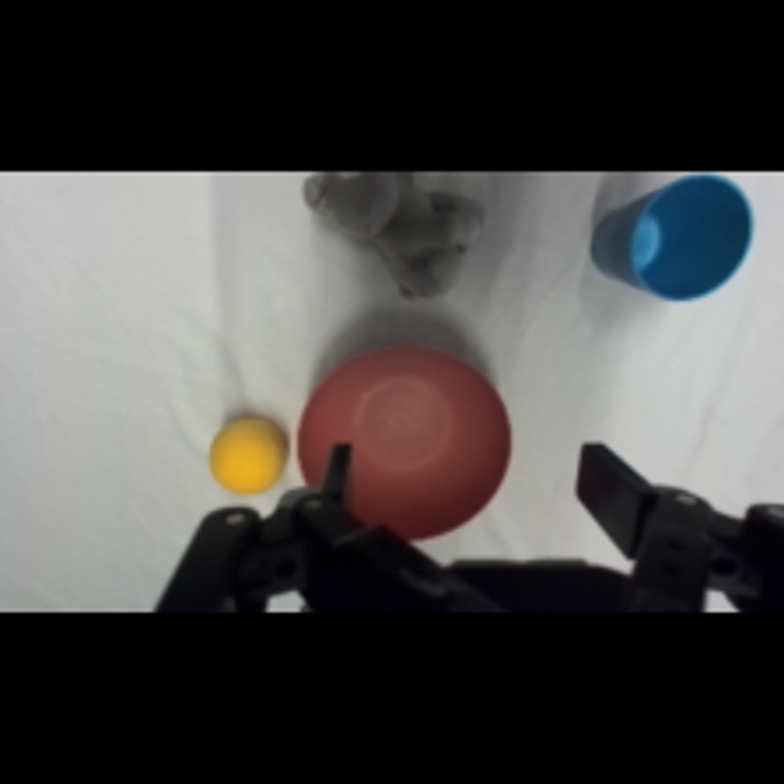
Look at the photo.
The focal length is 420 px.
Query: Considering only width, is the yellow ball too wide to pass between fingers opened to 10 centimeters? Reply YES or NO.
Result: NO
Query: The blue cup is the target. Which way does the pink bowl at (404, 439) have to move in the image to reach it, right or left?
Result: right
Query: With the yellow ball as the goal, is the required motion of the pink bowl at (404, 439) to the left or to the right in the image?
Result: left
Query: If the robot picked up the yellow ball and carried it over to the blue cup, would it move up or down in the image?
Result: up
Query: If the robot picked up the blue cup, which way would it have to carry it in the image to reach the pink bowl at (404, 439), down or up?
Result: down
